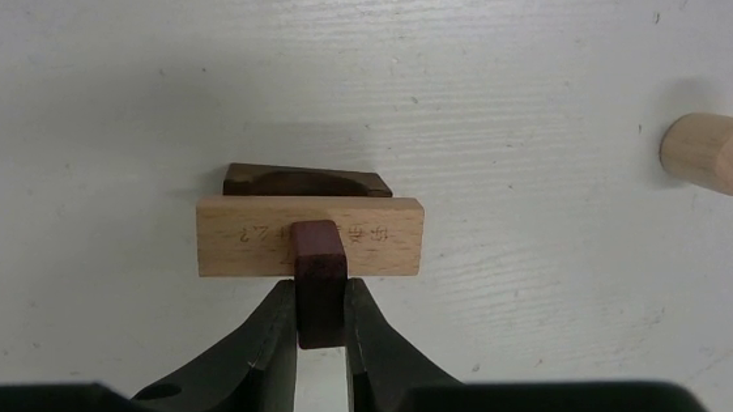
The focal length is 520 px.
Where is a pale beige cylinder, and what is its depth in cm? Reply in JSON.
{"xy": [708, 151], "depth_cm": 19.8}
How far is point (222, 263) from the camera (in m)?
0.170
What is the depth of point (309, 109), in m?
0.200
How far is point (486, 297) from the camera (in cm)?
23.7
